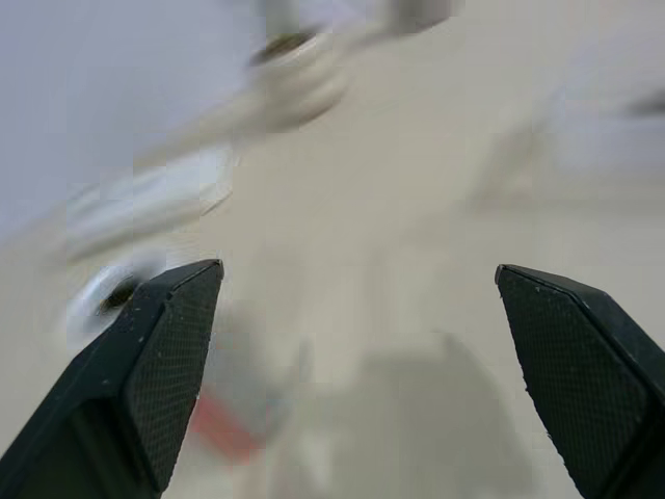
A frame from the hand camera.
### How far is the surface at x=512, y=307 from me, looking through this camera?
The surface at x=512, y=307 sits about 9.7 cm away.

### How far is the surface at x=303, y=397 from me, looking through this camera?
The surface at x=303, y=397 sits about 22.3 cm away.

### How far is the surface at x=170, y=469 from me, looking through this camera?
The surface at x=170, y=469 sits about 7.3 cm away.

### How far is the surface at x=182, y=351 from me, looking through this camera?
The surface at x=182, y=351 sits about 7.6 cm away.

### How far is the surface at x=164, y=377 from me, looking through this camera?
The surface at x=164, y=377 sits about 6.9 cm away.

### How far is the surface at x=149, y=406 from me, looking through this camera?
The surface at x=149, y=406 sits about 6.4 cm away.

